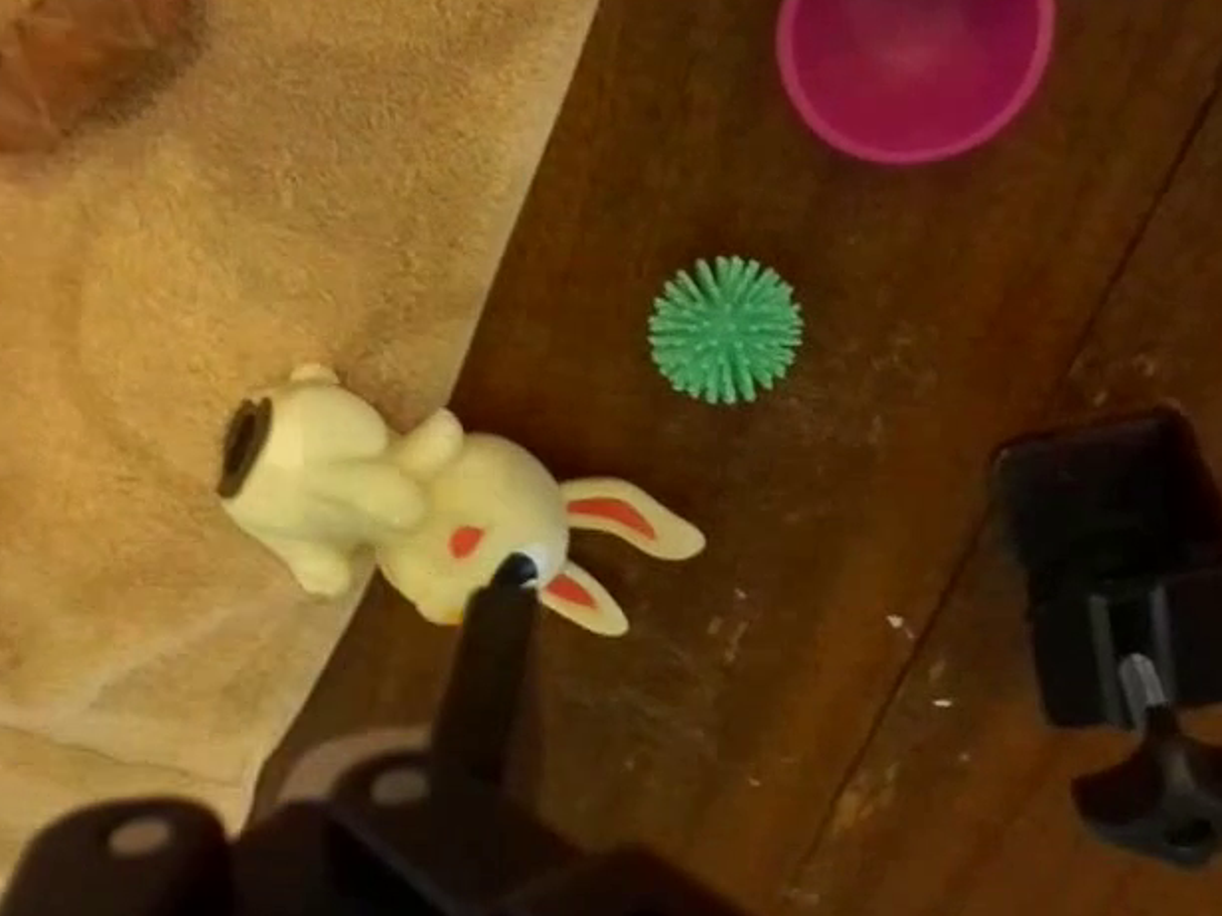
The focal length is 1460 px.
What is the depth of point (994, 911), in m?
0.544
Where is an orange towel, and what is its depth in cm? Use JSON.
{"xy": [334, 171], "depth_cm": 37.2}
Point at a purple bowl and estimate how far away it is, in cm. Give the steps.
Pixel: (918, 22)
Edges: (777, 25), (1056, 25)
Apparent size = 1056 − 777 = 279 px
Real size ≈ 6.0 cm
Depth = focal length × real size / apparent size = 1460 × 6.0 / 279 = 31.4 cm
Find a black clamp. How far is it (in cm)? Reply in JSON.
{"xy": [1109, 569], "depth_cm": 37.9}
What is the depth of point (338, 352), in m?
0.404
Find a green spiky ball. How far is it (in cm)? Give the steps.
Pixel: (728, 330)
Edges: (648, 331), (803, 331)
Apparent size = 803 − 648 = 155 px
Real size ≈ 4.0 cm
Depth = focal length × real size / apparent size = 1460 × 4.0 / 155 = 37.7 cm
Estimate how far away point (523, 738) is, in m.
0.137
